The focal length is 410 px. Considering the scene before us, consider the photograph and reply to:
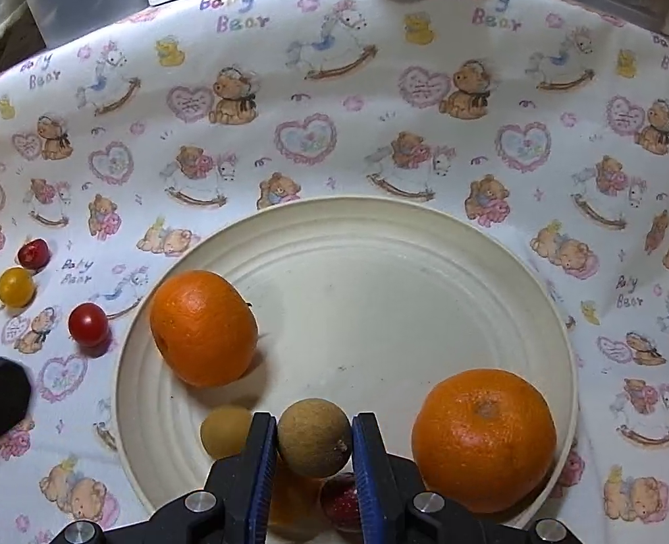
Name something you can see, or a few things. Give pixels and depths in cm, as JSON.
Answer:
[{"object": "round cream plastic plate", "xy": [380, 245], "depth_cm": 22.1}, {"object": "small tan round fruit", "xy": [226, 431], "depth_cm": 13.4}]

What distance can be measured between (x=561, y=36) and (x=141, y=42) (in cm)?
23.1

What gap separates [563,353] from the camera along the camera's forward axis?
148 millimetres

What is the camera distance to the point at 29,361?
0.620ft

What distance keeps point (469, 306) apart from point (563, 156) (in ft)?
0.395

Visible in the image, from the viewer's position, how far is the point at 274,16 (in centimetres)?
17.7

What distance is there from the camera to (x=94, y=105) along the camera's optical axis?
203 mm

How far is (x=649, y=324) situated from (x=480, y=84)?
196 mm

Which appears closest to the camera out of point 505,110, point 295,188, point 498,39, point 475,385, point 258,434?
point 258,434

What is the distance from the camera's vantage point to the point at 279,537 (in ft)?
0.398

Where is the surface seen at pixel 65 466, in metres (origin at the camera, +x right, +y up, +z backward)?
(-0.128, -0.088, -0.144)

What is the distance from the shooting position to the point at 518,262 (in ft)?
0.599

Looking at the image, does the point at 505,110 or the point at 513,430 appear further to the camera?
the point at 505,110

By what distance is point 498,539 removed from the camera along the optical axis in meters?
0.066

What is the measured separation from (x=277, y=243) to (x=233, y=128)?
0.075 meters

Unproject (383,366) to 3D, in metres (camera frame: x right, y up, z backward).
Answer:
(0.022, -0.041, -0.172)

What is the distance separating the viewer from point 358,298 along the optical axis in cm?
20.1

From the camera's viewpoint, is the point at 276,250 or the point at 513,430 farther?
the point at 276,250
